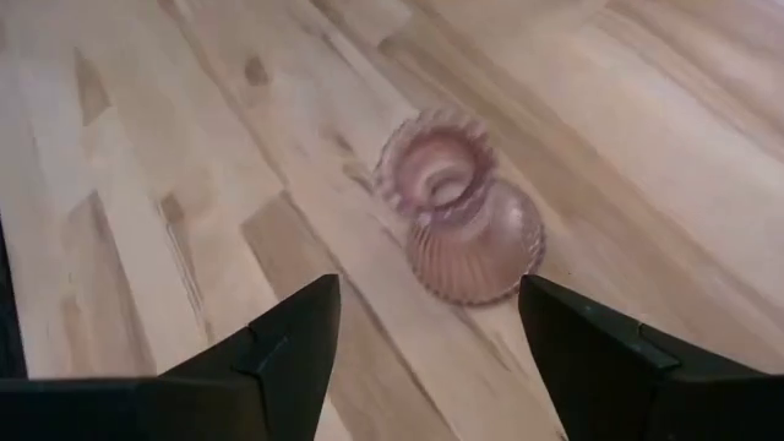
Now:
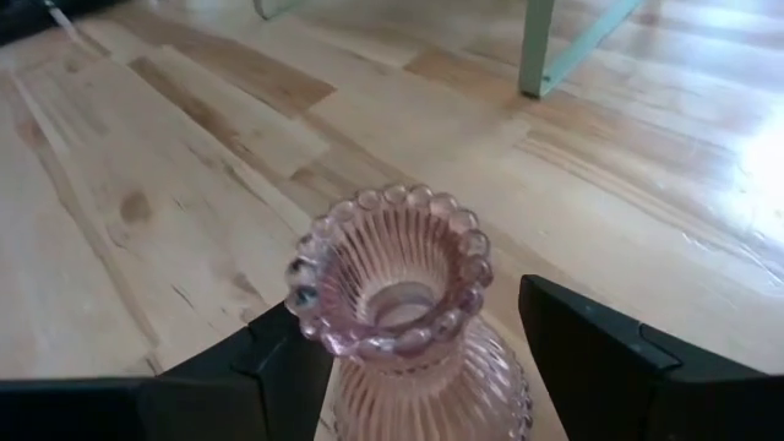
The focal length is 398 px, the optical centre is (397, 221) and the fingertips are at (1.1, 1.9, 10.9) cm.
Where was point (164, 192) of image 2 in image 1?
[275, 59]
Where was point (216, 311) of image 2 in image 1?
[324, 163]
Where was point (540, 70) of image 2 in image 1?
out of view
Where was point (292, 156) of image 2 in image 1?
[378, 22]
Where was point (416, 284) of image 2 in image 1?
[453, 169]
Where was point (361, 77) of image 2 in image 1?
out of view
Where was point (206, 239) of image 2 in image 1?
[312, 103]
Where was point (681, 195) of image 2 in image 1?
[749, 85]
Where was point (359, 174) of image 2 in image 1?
[437, 46]
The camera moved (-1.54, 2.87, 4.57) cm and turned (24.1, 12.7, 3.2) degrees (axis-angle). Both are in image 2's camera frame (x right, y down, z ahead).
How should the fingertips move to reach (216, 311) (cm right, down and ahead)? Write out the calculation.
Same point in image 1: (324, 163)
Lens distortion: small
With the camera's turn undone = (324, 163) rotated by (-24.1, -12.7, -3.2) degrees = (223, 344)
Disparity in y = 344 - 311 = 33 px
Pixels from centre = 344 - 221 = 123 px
Depth = (focal length * move down - pixels from centre * move ahead) / disparity = (398 * 2.87 - 123 * 4.57) / 33 = (1142.26 - 562.11) / 33 = 580.15 / 33 = 17.6 cm
Right of the camera = (x - centre x) * depth / focal length = (216 - 397) * 17.6 / 398 = -8.0 cm
Down from the camera = (y - centre y) * depth / focal length = (311 - 221) * 17.6 / 398 = 4.0 cm
From the fingertips = (right, down, depth) - fingertips = (-8.0, 4.0, 17.6) - (1.1, 1.9, 10.9) = (-9.1, 2.1, 6.7) cm
Between the fingers? no
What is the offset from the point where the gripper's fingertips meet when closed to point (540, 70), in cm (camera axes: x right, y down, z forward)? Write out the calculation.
Same point in image 1: out of view, so can't triangulate
Depth ≈ 23.3 cm
Right of the camera = (x - centre x) * depth / focal length = (540 - 397) * 23.3 / 398 = 8.4 cm
Down from the camera = (y - centre y) * depth / focal length = (70 - 221) * 23.3 / 398 = -8.8 cm
From the fingertips = (right, down, depth) - fingertips = (8.4, -8.8, 23.3) - (1.1, 1.9, 10.9) = (7.3, -10.7, 12.4) cm
Between the fingers? no
